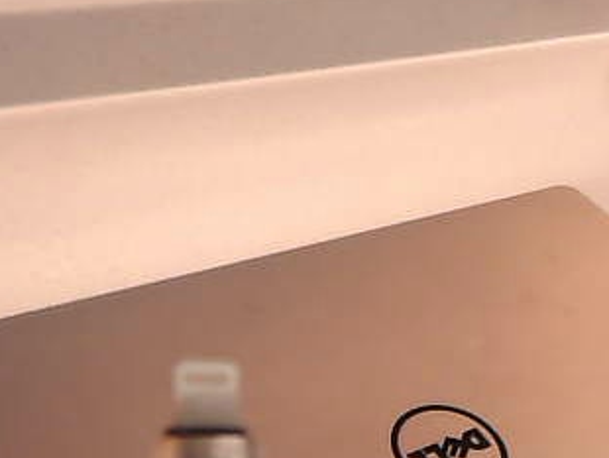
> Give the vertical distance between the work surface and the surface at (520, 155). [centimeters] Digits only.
0.0
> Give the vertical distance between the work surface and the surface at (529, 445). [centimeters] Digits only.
2.1
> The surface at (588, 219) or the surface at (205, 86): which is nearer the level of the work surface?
surface at (205, 86)
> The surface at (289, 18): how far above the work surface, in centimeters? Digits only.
3.4
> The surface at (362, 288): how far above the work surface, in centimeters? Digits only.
2.2
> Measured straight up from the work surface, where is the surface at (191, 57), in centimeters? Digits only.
1.7
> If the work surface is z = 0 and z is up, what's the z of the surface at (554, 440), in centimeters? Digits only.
2.1
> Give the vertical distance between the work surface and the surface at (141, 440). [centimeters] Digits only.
2.1
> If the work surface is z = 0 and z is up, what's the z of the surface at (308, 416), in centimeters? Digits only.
2.1
